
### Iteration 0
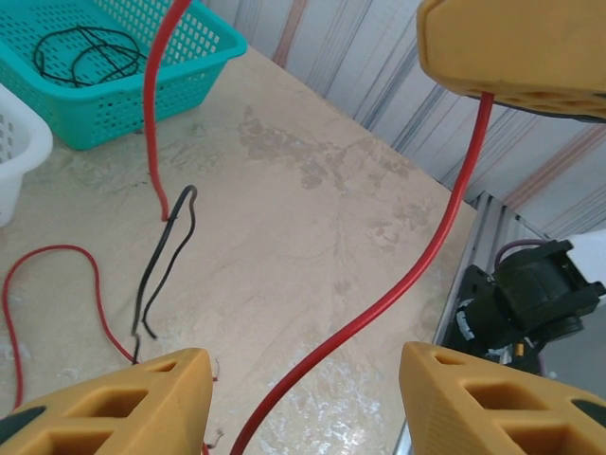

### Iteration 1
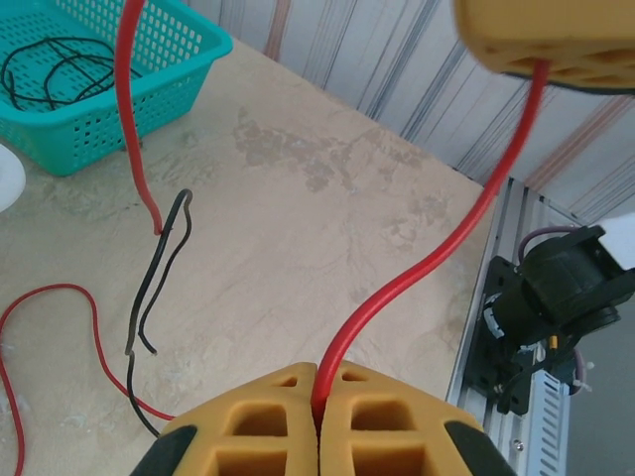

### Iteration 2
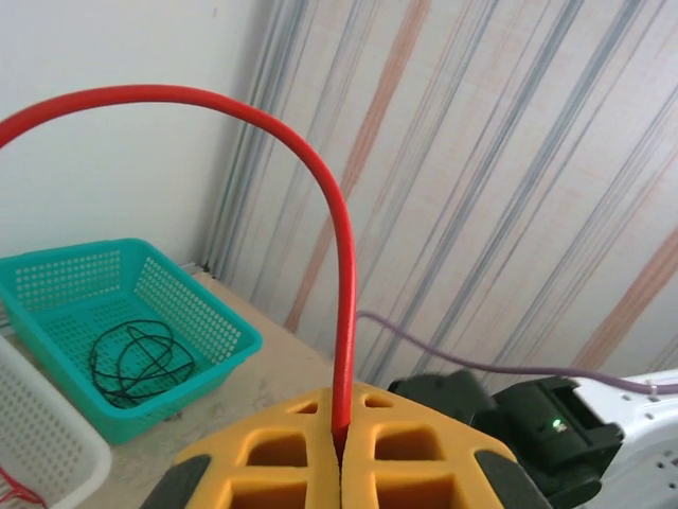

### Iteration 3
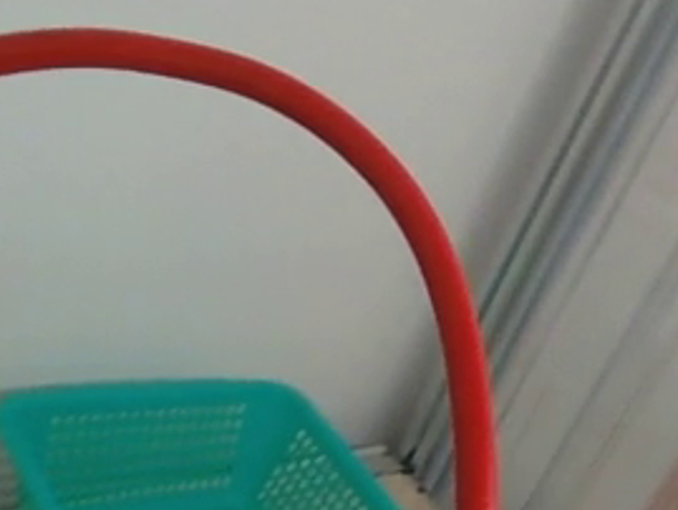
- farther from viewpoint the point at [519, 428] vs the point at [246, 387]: the point at [519, 428]
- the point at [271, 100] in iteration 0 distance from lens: 0.601 metres
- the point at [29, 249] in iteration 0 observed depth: 0.325 metres
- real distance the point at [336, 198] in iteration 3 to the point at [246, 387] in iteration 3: 0.177 metres
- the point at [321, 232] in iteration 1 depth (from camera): 0.458 metres
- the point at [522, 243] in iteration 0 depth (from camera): 0.420 metres
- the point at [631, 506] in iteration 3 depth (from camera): 0.865 metres
